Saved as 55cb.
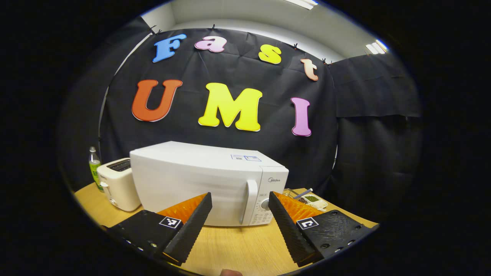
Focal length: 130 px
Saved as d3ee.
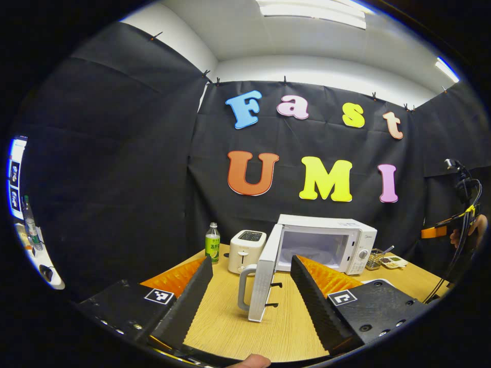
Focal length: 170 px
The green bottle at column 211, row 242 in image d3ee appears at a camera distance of 60 centimetres.
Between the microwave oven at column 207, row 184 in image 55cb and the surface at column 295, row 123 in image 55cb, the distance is 65 centimetres.
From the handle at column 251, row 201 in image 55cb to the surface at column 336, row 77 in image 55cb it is 130 centimetres.
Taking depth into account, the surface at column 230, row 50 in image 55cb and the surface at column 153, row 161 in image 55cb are 86 centimetres apart.
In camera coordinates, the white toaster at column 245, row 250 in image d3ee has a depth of 53 centimetres.
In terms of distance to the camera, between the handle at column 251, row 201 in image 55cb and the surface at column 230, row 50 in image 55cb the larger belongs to the surface at column 230, row 50 in image 55cb.
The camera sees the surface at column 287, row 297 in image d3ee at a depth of 38 centimetres.
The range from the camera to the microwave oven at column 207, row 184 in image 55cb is 24 centimetres.
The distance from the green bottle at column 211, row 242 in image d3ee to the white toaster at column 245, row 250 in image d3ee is 15 centimetres.
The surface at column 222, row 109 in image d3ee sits 104 centimetres from the camera.
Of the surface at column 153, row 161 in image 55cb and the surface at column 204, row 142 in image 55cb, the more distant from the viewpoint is the surface at column 204, row 142 in image 55cb.
